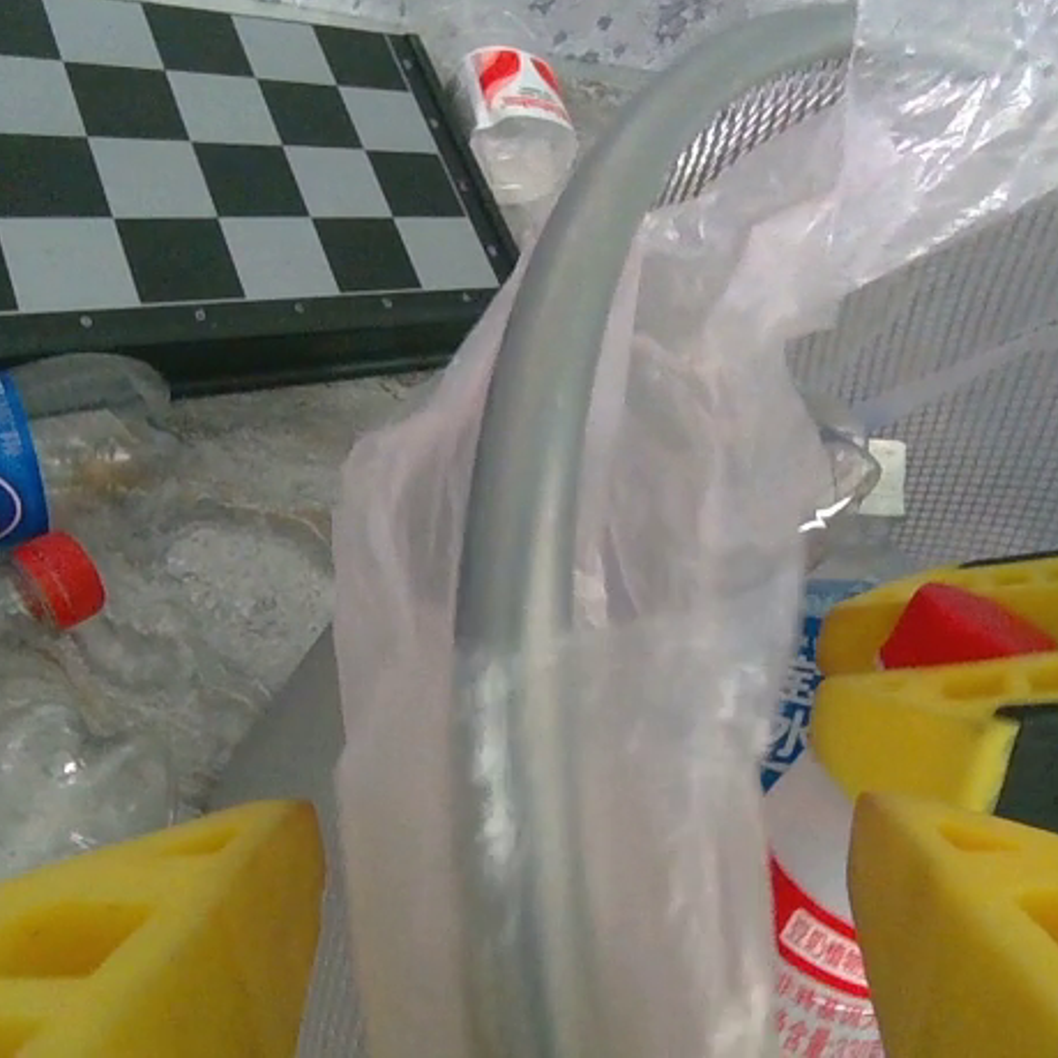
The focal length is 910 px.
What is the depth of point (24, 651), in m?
0.30
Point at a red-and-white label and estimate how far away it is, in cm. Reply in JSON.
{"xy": [508, 84], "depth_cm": 46.1}
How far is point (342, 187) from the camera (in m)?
0.41
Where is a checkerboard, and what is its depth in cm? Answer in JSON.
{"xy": [227, 199], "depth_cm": 37.2}
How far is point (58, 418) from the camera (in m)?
0.28
